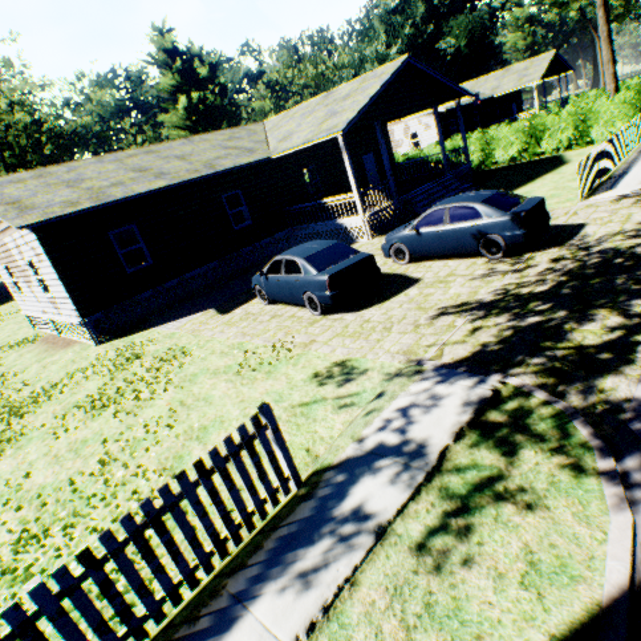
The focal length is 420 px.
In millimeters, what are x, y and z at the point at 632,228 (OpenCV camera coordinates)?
(7550, -2220, 9760)

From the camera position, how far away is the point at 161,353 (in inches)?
498

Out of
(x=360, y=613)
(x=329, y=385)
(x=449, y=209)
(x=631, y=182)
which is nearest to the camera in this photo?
(x=360, y=613)

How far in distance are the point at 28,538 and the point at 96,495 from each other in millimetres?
934

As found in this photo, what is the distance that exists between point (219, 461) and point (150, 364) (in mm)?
8156

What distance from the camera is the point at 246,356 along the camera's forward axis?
10.4 m

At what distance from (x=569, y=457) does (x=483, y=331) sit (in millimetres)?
3506

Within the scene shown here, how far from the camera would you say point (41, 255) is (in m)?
14.9

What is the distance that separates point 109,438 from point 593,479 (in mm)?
8263

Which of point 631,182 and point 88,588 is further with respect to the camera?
point 631,182

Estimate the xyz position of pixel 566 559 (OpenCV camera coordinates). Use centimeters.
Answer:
(209, 202, 352)

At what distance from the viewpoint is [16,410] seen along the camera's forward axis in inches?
466

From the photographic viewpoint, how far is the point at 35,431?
402 inches

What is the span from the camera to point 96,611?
13.0ft

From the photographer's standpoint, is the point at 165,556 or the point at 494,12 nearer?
the point at 165,556

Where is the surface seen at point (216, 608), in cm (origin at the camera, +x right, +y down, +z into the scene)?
(-99, 280, 428)

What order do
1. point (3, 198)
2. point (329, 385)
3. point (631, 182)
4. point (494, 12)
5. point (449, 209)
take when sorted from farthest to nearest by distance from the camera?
point (494, 12)
point (3, 198)
point (631, 182)
point (449, 209)
point (329, 385)

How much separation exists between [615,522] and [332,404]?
4267mm

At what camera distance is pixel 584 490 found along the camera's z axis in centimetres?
403

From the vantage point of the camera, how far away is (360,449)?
5.71m

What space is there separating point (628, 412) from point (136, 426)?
8361 millimetres

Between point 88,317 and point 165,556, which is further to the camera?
point 88,317

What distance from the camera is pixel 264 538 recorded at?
4871mm
